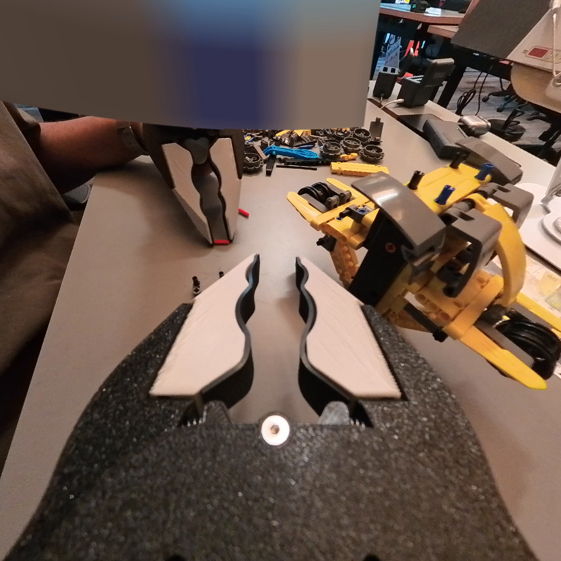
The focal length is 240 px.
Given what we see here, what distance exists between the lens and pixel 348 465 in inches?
1.83

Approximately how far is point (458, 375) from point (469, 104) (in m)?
4.223

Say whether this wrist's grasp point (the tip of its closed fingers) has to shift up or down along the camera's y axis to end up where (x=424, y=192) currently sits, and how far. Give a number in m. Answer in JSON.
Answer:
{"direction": "up", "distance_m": 0.031}

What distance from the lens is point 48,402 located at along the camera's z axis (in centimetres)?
16.1

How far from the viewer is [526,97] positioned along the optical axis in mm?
256

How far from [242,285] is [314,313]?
0.034 meters

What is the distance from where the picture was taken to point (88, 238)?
255 millimetres

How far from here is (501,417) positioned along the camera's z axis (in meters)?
0.171

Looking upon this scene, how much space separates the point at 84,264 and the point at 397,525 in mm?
294

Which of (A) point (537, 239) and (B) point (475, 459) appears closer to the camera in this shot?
(B) point (475, 459)

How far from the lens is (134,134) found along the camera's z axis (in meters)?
0.289

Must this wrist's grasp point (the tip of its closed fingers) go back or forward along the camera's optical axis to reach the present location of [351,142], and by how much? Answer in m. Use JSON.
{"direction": "forward", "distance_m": 0.259}

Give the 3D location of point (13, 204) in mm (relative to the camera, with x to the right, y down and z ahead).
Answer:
(-245, -70, 215)

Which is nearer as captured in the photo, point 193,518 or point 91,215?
point 193,518

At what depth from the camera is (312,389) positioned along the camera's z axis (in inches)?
2.93

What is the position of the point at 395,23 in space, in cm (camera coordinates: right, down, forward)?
(97.3, -217.7, 199.2)

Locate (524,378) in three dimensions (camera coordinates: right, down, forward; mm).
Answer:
(120, 48, 116)

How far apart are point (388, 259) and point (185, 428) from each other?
0.142 meters

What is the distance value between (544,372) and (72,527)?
0.195 metres

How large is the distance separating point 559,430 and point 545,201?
1.080 ft

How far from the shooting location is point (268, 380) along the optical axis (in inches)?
6.97

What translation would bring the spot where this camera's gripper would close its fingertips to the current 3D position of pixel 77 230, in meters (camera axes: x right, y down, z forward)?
(-0.245, -0.046, 0.131)

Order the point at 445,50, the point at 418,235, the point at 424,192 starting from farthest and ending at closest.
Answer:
the point at 445,50, the point at 424,192, the point at 418,235

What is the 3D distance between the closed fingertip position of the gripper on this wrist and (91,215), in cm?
26.3

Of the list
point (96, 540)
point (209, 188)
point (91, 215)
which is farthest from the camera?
point (209, 188)

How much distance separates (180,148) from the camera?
0.229 m
